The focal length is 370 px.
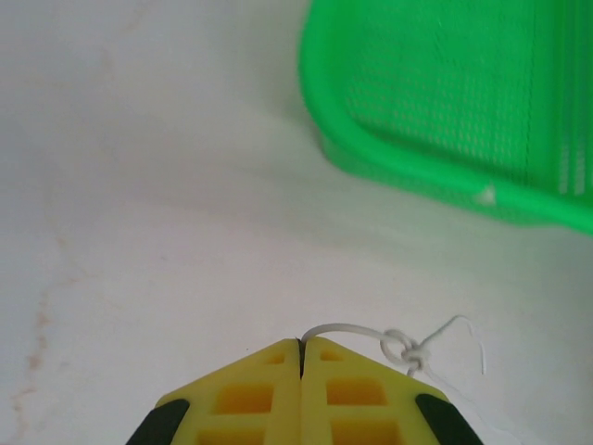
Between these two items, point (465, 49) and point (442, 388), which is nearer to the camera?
point (442, 388)

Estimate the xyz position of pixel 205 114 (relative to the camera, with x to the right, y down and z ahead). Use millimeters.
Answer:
(-69, -81, 275)

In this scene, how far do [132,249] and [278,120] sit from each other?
0.470 feet

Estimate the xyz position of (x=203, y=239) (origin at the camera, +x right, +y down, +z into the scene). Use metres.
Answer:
(-0.064, 0.012, 0.251)

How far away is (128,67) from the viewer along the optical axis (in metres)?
0.27

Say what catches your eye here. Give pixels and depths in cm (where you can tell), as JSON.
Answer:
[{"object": "green basket", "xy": [445, 102], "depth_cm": 31.1}, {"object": "small knot", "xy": [409, 352], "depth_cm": 25.7}, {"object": "pale table", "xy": [139, 185], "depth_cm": 25.2}, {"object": "white cable", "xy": [357, 328]}]

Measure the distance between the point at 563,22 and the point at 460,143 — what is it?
6.92 inches

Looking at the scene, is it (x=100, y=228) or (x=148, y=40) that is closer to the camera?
(x=100, y=228)

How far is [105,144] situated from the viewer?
25.5cm

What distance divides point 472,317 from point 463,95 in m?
0.19

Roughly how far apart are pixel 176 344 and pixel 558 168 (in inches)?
12.88

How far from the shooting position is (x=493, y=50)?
33.6 cm

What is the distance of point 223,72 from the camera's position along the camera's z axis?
0.29m

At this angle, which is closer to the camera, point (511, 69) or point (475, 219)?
point (475, 219)

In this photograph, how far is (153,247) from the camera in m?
0.24

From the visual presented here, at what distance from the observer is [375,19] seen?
1.046 feet

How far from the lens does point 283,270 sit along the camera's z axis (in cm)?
25.6

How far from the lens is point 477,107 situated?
12.45 inches
